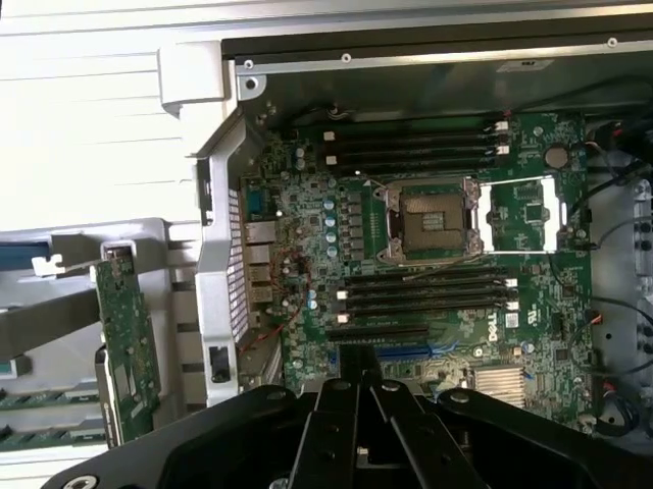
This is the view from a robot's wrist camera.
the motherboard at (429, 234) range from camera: 35.5 cm.
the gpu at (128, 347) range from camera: 32.0 cm.
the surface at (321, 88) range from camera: 24.9 cm.
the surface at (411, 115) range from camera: 34.7 cm.
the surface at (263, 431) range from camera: 9.6 cm.
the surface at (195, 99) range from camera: 20.4 cm.
